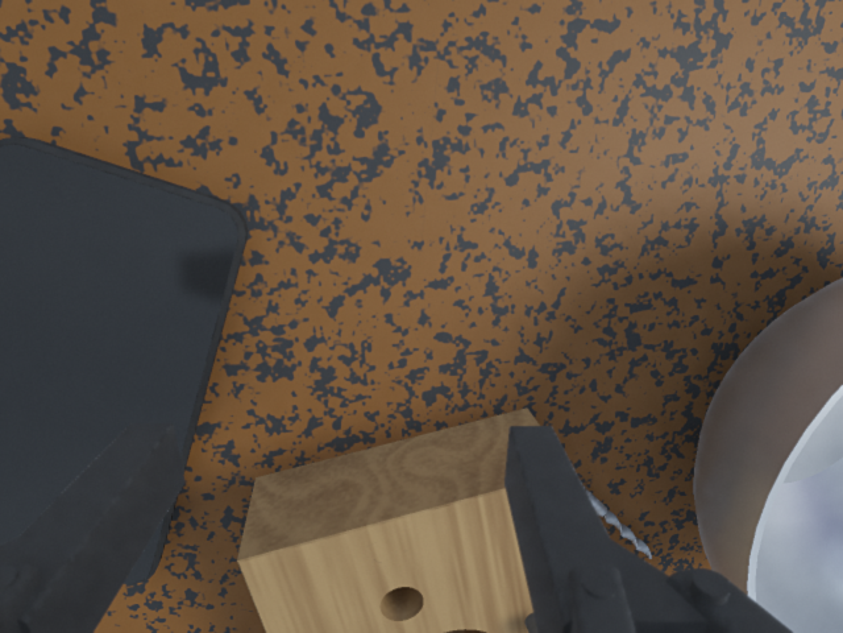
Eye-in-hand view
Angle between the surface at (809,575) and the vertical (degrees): 38 degrees
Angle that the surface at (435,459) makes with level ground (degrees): 90 degrees
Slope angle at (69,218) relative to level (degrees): 0 degrees
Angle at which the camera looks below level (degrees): 69 degrees
